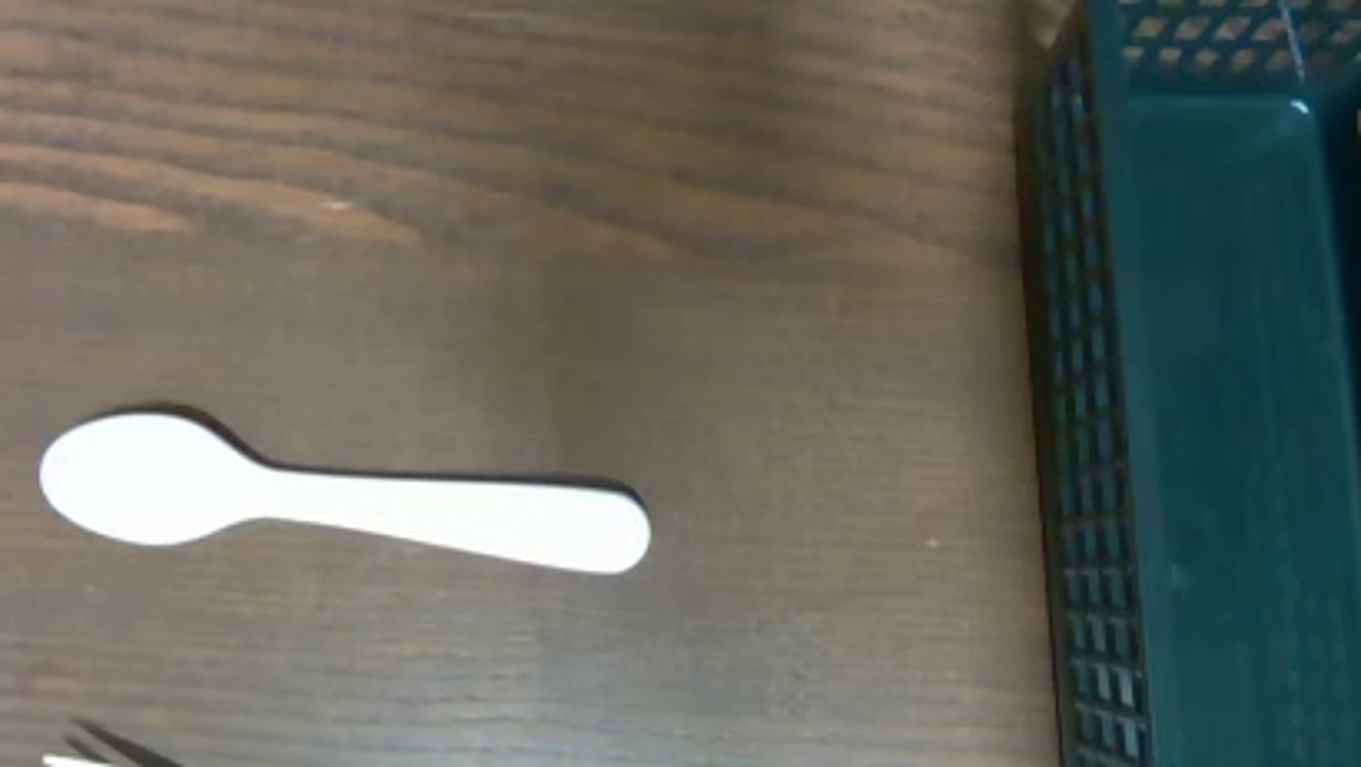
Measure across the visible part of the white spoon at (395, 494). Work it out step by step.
Physical size ≈ 15.9 cm
Edge pixels: (41, 471), (640, 510)
Apparent size = sqrt((640 - 41)^2 + (510 - 471)^2) = 600 px
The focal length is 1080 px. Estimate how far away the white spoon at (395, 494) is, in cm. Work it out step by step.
Depth = focal length * physical size / apparent size = 1080 * 15.9 / 600 = 28.6 cm
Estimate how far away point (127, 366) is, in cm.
29.0
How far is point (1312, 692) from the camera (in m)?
0.321
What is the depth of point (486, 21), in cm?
31.3
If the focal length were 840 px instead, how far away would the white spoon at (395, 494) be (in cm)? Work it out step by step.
Depth = focal length * physical size / apparent size = 840 * 15.9 / 600 = 22.3 cm
